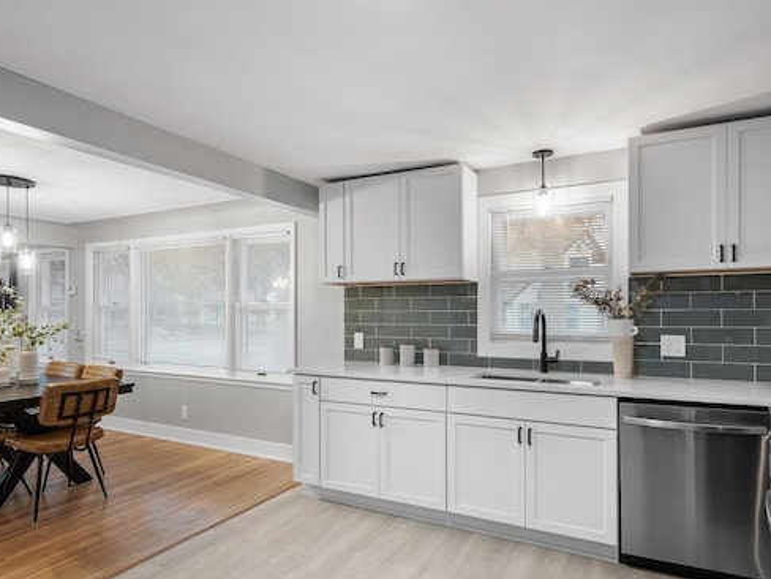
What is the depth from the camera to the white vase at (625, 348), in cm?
297.9
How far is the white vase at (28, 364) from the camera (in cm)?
401.6
